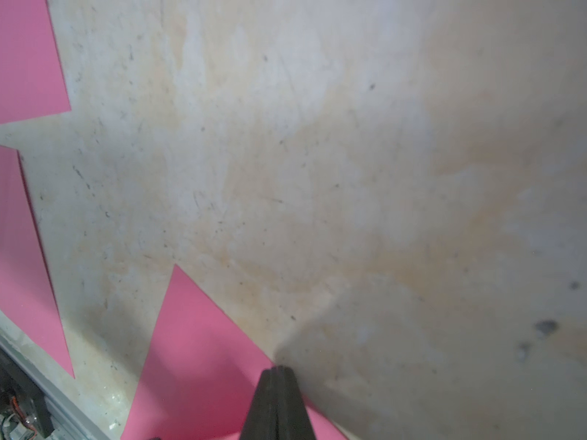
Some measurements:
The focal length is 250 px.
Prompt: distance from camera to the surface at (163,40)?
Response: 8.3 cm, roughly.

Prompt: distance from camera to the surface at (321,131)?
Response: 6.8 cm, roughly.

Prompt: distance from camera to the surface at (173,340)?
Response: 11.9 cm, roughly.

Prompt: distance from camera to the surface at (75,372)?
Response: 19.4 cm, roughly.

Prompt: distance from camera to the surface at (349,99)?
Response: 6.3 cm, roughly.

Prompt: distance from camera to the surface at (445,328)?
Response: 6.5 cm, roughly.

